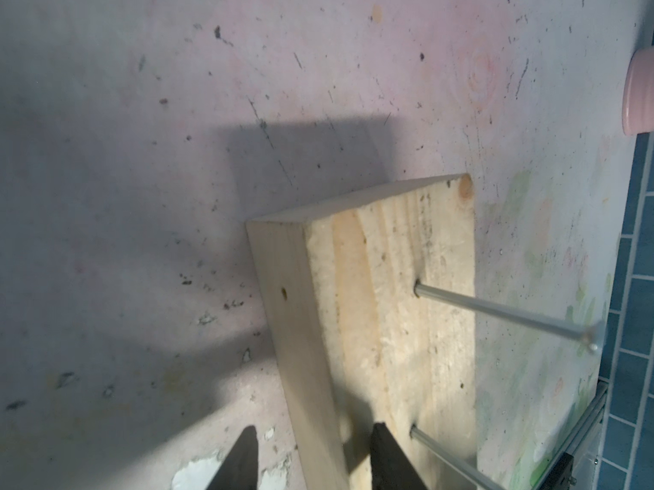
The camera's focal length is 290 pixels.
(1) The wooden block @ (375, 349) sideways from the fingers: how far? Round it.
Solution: 2 cm to the right
